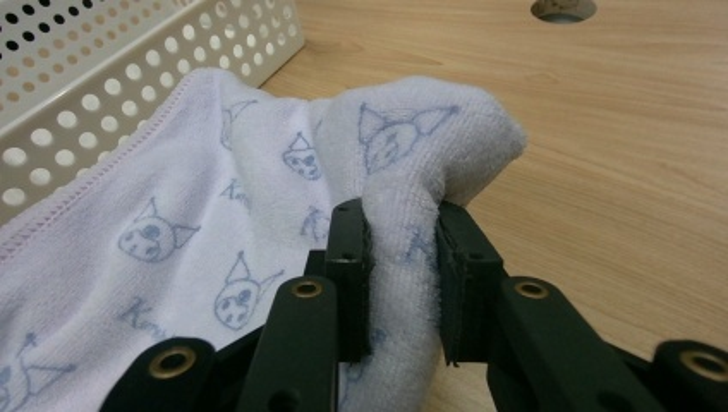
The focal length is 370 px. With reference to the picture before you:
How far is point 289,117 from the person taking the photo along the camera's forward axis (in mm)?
155

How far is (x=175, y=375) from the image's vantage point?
5.2 cm

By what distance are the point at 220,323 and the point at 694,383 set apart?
9.5cm

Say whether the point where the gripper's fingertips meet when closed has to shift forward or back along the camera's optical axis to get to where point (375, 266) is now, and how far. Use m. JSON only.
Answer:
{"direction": "back", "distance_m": 0.026}

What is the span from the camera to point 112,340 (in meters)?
0.10

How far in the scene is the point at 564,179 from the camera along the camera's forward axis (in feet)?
0.67

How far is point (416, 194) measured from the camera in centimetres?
8.9

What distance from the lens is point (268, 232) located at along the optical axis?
0.382 feet

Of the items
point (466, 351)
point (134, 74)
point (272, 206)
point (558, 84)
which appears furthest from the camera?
point (558, 84)

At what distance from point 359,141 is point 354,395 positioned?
67 mm

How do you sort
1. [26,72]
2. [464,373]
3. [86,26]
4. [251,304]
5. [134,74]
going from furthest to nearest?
1. [86,26]
2. [26,72]
3. [134,74]
4. [464,373]
5. [251,304]

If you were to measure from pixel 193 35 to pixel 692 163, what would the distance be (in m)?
0.30

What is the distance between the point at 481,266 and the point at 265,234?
7.0 centimetres

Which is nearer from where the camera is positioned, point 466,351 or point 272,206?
point 466,351

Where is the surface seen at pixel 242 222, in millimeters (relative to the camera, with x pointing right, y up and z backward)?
(-41, -6, -127)

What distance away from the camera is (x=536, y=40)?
286mm

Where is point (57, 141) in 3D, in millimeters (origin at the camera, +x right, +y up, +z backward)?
(-162, 34, -196)

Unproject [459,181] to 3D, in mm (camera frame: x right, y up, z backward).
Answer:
(25, 6, -98)

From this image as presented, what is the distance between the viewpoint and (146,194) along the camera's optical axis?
14.2cm

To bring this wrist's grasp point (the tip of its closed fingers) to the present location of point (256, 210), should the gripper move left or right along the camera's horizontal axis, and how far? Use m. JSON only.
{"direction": "left", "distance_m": 0.045}

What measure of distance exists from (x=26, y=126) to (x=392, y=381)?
0.701 feet

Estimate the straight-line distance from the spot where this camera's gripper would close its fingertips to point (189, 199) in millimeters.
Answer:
79

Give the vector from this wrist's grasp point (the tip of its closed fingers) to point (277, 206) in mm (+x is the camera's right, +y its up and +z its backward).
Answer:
(-36, 6, -8)

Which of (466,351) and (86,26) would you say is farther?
(86,26)

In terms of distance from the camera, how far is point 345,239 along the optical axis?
0.265ft

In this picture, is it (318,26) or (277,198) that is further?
(318,26)

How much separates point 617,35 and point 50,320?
36.1cm
